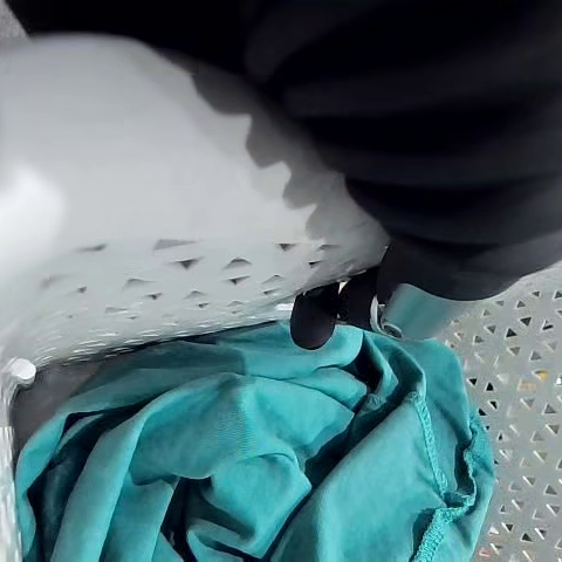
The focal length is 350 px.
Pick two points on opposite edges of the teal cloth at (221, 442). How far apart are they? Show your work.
Physical size: about 22.6 cm
Endpoints: (25, 442), (489, 442)
Size in the image = 489 - 25 = 464 px
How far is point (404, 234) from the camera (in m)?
0.064
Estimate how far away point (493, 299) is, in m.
0.203
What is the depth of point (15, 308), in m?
0.066
